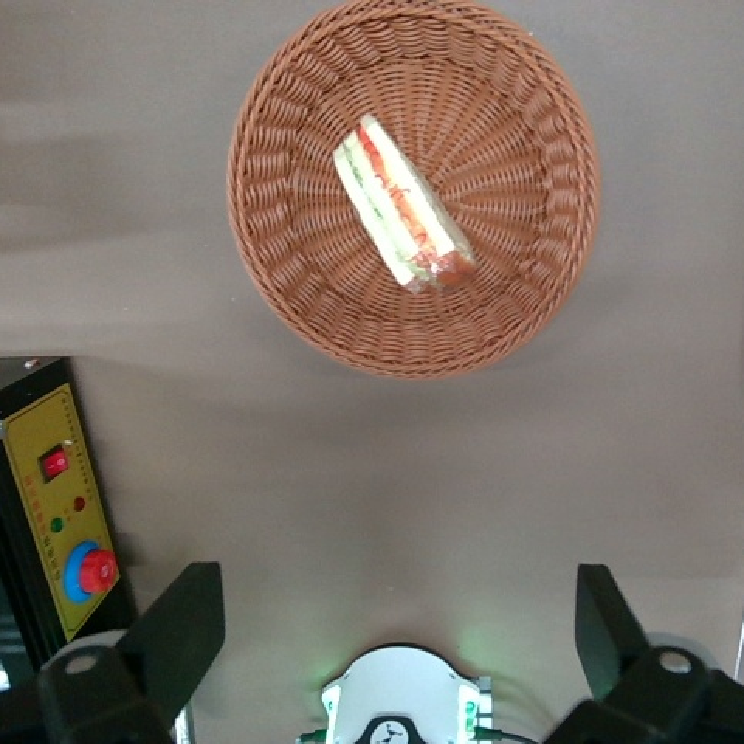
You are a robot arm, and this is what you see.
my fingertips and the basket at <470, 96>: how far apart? 0.424 metres
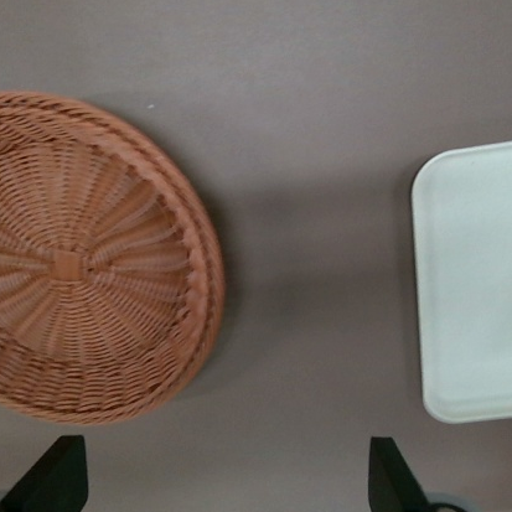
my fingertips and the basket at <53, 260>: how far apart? 0.343 metres
